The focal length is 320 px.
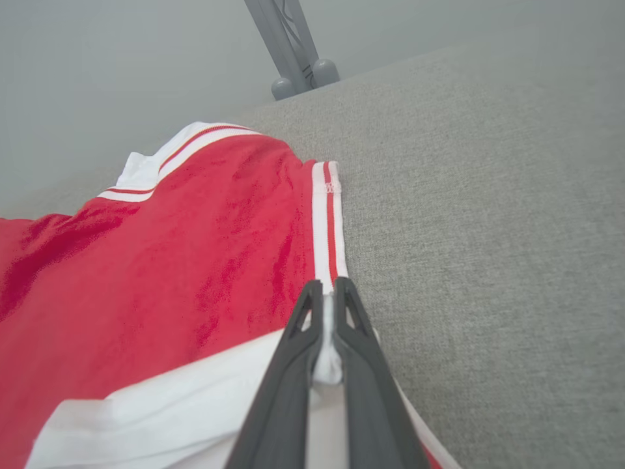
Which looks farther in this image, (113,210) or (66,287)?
(113,210)

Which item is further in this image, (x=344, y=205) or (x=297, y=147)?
(x=297, y=147)

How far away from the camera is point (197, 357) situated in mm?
139

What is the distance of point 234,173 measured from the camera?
192mm

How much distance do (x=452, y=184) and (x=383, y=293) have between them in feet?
0.220

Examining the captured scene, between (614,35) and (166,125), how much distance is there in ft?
2.183

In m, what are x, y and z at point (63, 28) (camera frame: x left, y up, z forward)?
(0.388, 0.320, 0.516)

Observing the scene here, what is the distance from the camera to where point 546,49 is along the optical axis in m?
0.197

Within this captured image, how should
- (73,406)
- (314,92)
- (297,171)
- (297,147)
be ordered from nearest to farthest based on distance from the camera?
(73,406) → (297,171) → (297,147) → (314,92)

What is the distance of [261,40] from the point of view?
0.537m

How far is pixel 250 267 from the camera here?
16.1 cm

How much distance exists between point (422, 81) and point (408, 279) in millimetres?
152

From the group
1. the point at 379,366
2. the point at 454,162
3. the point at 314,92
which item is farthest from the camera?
the point at 314,92

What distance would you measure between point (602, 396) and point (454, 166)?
115 mm

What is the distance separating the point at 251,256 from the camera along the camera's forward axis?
0.165 m

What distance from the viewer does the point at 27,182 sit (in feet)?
2.502

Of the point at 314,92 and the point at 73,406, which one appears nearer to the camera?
the point at 73,406

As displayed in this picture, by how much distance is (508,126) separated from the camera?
168 mm

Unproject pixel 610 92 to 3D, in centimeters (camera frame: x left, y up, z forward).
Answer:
(-15.2, 7.3, 15.8)

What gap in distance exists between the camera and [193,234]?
18.1 cm

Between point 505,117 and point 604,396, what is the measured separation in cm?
14.1

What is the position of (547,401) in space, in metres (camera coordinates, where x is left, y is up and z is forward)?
(-0.077, -0.055, 0.096)

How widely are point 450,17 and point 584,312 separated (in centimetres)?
55.0
